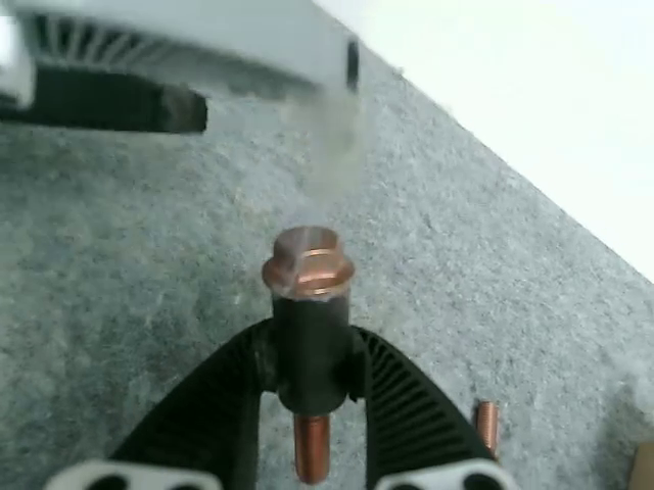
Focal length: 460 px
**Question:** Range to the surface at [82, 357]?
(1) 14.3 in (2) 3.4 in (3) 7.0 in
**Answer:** (3) 7.0 in

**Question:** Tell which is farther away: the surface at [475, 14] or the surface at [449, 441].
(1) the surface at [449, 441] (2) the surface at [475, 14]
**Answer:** (2) the surface at [475, 14]

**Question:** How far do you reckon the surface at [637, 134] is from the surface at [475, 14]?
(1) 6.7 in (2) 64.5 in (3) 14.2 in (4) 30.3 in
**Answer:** (1) 6.7 in

